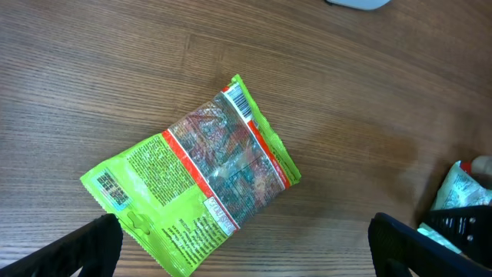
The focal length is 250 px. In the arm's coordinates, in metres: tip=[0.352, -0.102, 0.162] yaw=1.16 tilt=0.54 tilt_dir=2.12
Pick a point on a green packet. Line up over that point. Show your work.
Green packet: at (187, 185)
Going straight down, the gripper lands at: (192, 170)
Gap right in the image ≈ -0.004 m
Gap up in the image ≈ -0.015 m
Image right, in the arm's axes = (cos(yaw), sin(yaw)) = (cos(1.16), sin(1.16)) = (0.399, 0.917)
Image up, in the arm's axes = (-sin(yaw), cos(yaw)) = (-0.917, 0.399)
Move = gap right × image right + gap up × image up = -0.004 × (0.399, 0.917) + (-0.015) × (-0.917, 0.399) = (0.012, -0.010) m
Goal = tip + move = (0.352, -0.102) + (0.012, -0.010) = (0.364, -0.112) m
Distance to move = √(0.012² + (-0.010)²) = 0.016 m
Lined up before the move (within 0.02 m)? 0.016 < 0.02, so yes
